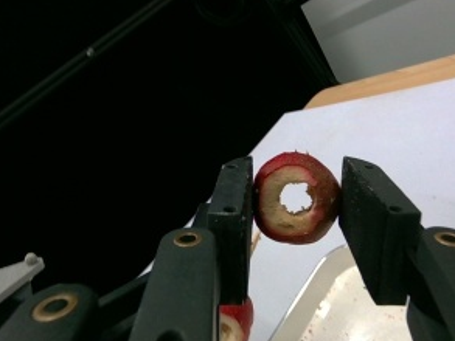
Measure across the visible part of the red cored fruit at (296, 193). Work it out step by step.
Physical span ≈ 2.4 cm
Edges: (296, 152), (296, 244)
Apparent span = 244 - 152 = 92 px
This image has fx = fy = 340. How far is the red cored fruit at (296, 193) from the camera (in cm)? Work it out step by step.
Distance from the camera = focal length × physical span / apparent span = 340 × 2.4 / 92 = 8.9 cm
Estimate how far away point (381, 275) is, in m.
0.075
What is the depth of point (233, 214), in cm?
7.2
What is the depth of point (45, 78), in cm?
117.3
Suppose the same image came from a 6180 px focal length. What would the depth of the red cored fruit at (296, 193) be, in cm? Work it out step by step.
Distance from the camera = focal length × physical span / apparent span = 6180 × 2.4 / 92 = 161.2 cm
